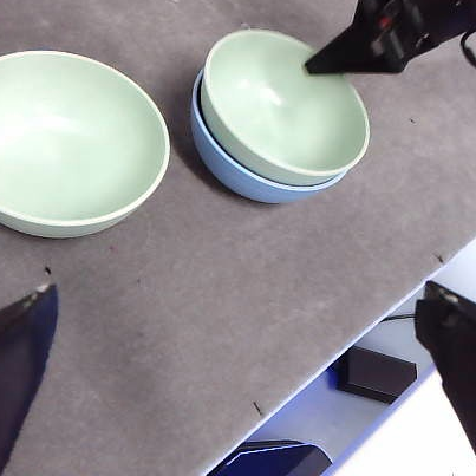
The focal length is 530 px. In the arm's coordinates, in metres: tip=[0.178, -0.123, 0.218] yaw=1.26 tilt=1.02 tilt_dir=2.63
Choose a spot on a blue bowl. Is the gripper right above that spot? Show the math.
Blue bowl: pixel (232, 169)
Going straight down, the gripper lands at: (117, 462)
Gap right in the image ≈ 0.049 m
Gap up in the image ≈ 0.183 m
Image right, in the arm's axes = (cos(yaw), sin(yaw)) = (cos(1.26), sin(1.26)) = (0.306, 0.952)
Image up, in the arm's axes = (-sin(yaw), cos(yaw)) = (-0.952, 0.306)
Move = gap right × image right + gap up × image up = 0.049 × (0.306, 0.952) + 0.183 × (-0.952, 0.306) = (-0.159, 0.103) m
Goal = tip + move = (0.178, -0.123) + (-0.159, 0.103) = (0.019, -0.020) m
Length of the move = √((-0.159)² + 0.103²) = 0.189 m
Lined up (within 0.02 m)? 0.189 ≥ 0.02, so no
